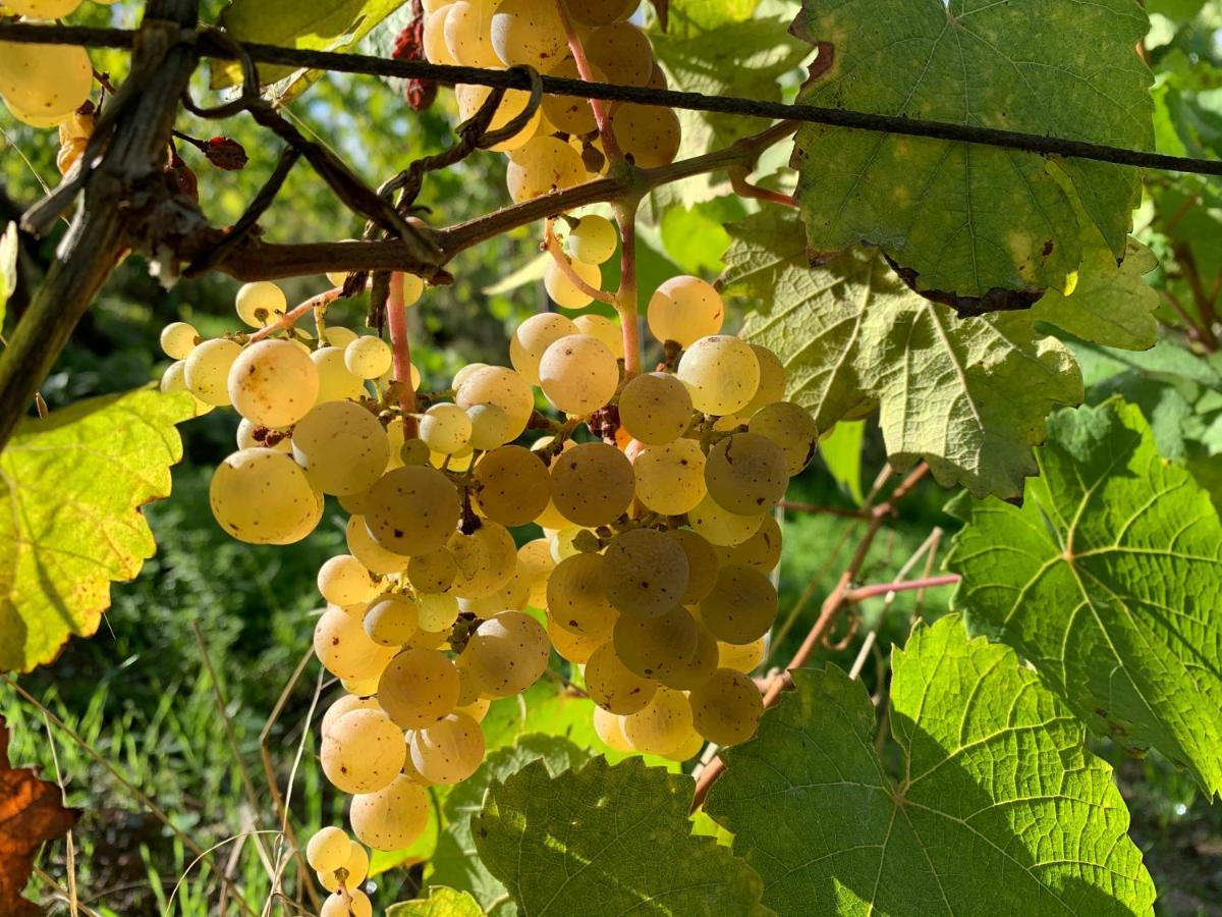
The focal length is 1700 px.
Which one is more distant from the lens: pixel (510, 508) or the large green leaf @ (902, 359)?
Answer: The large green leaf @ (902, 359).
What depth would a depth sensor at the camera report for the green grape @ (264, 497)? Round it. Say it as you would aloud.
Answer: Twenty-three centimetres.
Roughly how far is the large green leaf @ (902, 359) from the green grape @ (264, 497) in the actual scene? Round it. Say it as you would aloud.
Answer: Twelve centimetres.
